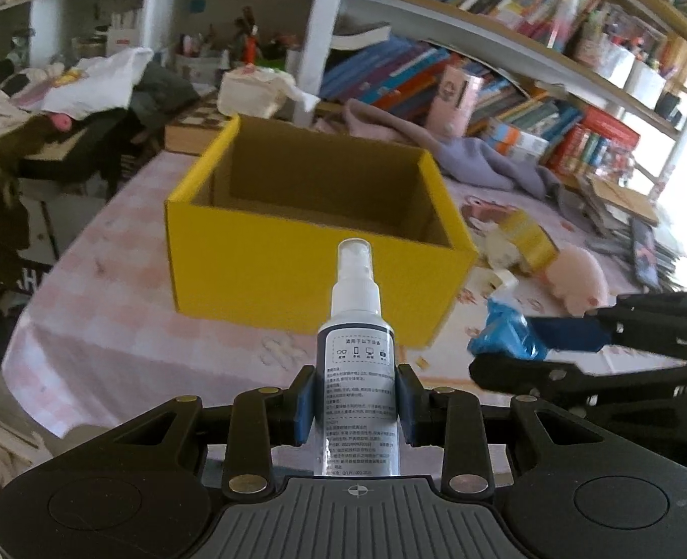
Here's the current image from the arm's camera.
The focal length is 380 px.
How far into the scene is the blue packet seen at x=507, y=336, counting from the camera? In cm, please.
Looks like 16.2 cm.

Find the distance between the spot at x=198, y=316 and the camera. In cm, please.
The spot at x=198, y=316 sits about 31.4 cm away.

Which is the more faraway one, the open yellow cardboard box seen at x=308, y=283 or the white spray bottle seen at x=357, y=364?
I think the open yellow cardboard box.

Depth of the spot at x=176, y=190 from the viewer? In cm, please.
That's 25.0 cm.

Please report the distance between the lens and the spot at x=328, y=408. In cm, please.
Approximately 12.5 cm.

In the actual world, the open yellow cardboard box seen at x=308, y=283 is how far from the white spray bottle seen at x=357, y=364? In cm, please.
approx 16.4 cm

